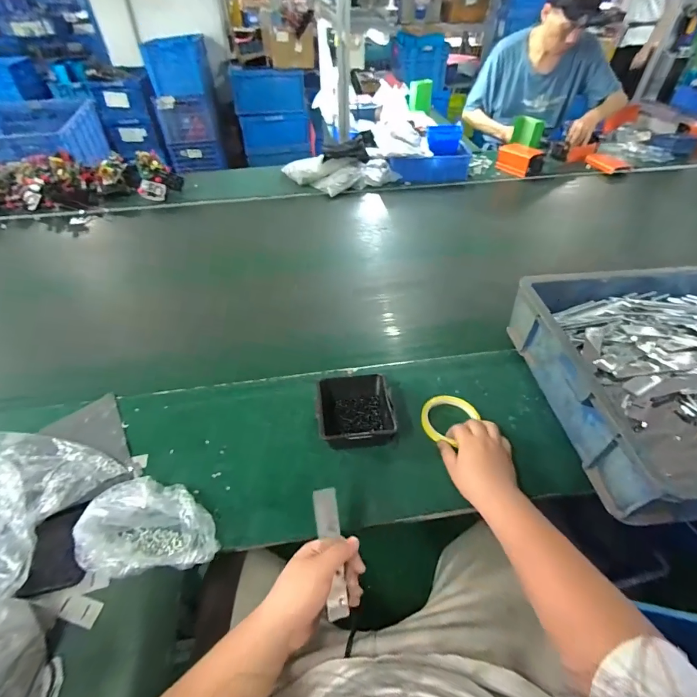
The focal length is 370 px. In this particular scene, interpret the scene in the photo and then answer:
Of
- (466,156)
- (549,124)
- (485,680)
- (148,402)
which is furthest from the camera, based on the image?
(549,124)

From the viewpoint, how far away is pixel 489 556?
0.674 metres

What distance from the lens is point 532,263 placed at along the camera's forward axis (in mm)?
2060

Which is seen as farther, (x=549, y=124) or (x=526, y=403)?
(x=549, y=124)

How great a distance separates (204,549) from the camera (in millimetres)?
492

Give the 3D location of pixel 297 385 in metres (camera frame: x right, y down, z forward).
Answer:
(-0.096, 0.068, 0.697)

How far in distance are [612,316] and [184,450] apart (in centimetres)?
79.7

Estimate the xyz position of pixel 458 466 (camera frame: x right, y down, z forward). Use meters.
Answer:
(0.159, 0.172, 0.543)

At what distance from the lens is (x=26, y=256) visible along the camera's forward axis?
4.529 ft

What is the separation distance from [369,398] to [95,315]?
5.423 feet

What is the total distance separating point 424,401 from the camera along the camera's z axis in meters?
0.667

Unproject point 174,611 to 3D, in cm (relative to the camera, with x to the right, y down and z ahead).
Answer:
(-22.8, 34.4, 49.1)

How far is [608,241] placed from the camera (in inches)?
76.73

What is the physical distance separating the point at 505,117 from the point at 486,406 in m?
1.678

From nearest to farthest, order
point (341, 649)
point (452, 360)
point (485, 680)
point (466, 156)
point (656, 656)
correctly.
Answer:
point (656, 656)
point (485, 680)
point (341, 649)
point (452, 360)
point (466, 156)

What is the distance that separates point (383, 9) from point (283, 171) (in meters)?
0.592

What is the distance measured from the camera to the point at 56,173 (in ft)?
4.074

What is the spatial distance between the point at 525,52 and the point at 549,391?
1.662 m

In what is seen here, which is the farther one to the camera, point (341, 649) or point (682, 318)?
point (682, 318)

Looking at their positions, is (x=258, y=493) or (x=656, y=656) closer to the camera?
(x=656, y=656)

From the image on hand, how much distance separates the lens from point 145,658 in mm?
461

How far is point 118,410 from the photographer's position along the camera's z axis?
660 millimetres

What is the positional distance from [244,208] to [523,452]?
128.9 centimetres
